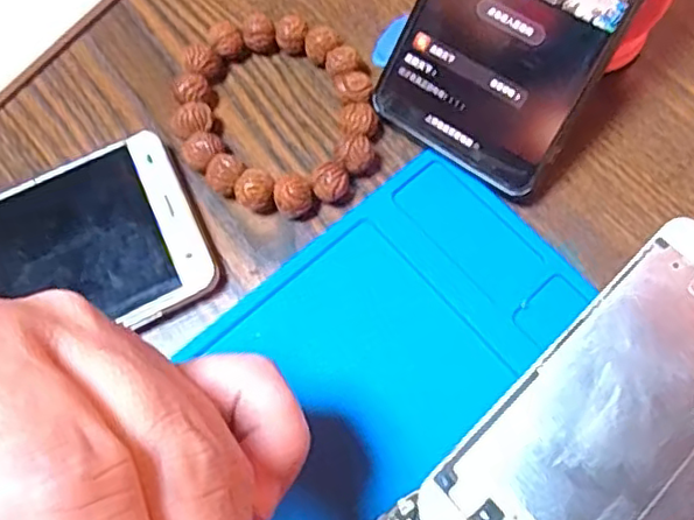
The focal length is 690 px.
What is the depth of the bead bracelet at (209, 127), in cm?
28.0
